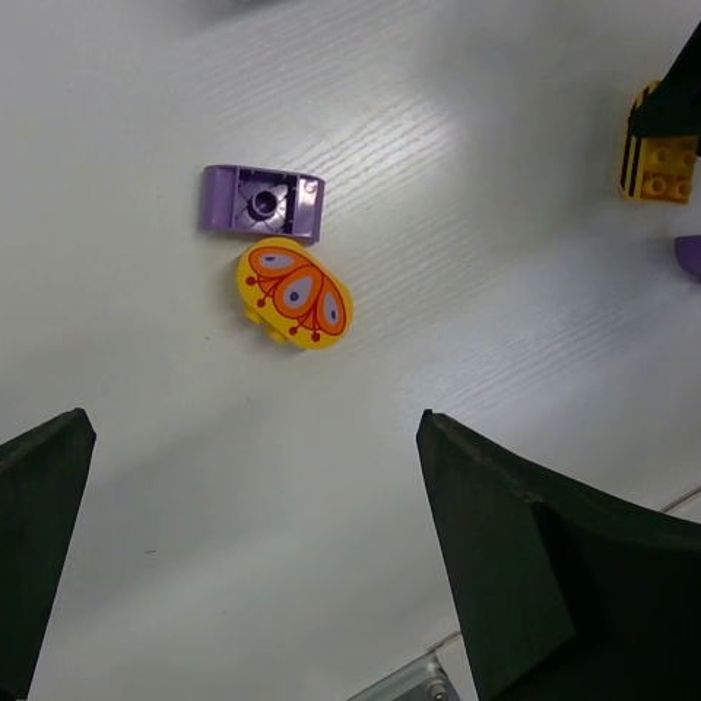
- the yellow lego at pixel (657, 168) left/right from fingers: Right: 9 in.
- end effector approach distance the yellow lego at pixel (657, 168): 8 in.
- fingers to the purple lego at pixel (251, 200) forward along the tool axis: 6 in.
